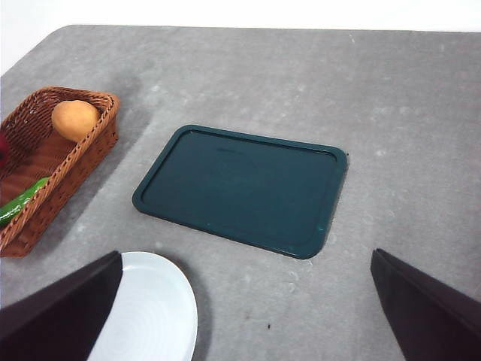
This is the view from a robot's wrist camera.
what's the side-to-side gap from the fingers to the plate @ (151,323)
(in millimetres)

102 millimetres left.

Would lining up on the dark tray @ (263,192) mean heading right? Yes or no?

Yes.

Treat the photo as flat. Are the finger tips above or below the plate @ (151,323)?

Above.

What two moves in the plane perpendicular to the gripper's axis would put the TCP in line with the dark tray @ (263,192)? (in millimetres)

21 millimetres right, then 99 millimetres down.

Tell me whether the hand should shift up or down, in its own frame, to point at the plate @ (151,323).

Down.

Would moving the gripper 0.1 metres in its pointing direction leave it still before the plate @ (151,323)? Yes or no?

Yes.

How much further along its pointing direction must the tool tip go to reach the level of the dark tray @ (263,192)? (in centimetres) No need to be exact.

29 centimetres.

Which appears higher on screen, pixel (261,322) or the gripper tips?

The gripper tips.

